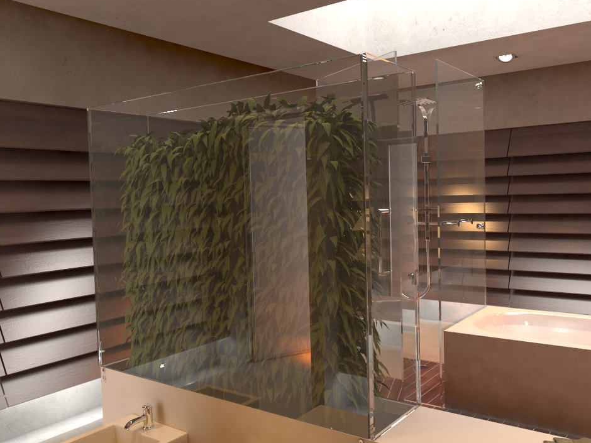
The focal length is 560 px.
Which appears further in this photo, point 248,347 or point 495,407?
point 495,407

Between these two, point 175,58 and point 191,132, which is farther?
point 175,58

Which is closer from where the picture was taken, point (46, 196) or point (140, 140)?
point (140, 140)

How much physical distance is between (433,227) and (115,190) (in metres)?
2.78

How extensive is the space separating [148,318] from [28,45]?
2065mm

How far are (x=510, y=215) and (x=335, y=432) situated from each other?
14.5 feet

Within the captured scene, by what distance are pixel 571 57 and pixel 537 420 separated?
10.4 ft

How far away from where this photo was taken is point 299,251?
1874 millimetres

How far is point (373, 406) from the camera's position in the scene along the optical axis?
1740 mm

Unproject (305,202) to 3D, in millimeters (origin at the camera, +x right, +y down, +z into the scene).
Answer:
(34, -65, 1849)

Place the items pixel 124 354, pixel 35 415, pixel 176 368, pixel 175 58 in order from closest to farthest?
pixel 176 368 < pixel 124 354 < pixel 35 415 < pixel 175 58

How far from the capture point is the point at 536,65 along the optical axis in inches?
200

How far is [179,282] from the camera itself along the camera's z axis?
7.33 ft

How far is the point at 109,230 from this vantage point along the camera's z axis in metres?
2.49

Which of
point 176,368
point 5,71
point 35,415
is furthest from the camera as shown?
point 35,415

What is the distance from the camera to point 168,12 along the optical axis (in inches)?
131

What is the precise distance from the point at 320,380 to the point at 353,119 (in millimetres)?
857

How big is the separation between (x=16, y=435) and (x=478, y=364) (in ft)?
9.48

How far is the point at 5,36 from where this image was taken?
3.27 m

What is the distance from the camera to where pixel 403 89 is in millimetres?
1892

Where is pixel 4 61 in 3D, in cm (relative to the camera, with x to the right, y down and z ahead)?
(-172, -95, 326)

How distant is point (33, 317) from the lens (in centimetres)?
339

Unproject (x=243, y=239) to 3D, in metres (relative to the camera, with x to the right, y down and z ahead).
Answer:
(-0.19, 0.06, 2.02)
